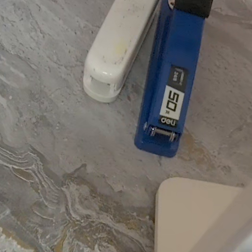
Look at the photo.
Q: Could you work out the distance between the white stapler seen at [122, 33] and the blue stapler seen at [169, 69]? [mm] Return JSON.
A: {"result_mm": 41}
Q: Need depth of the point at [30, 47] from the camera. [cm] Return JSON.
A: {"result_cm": 26.3}
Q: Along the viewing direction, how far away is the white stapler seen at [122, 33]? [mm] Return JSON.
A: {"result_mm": 232}
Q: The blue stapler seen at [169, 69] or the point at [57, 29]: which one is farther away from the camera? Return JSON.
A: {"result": "point at [57, 29]"}
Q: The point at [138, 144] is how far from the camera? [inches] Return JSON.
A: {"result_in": 9.4}
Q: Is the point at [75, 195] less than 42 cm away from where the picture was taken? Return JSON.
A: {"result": true}
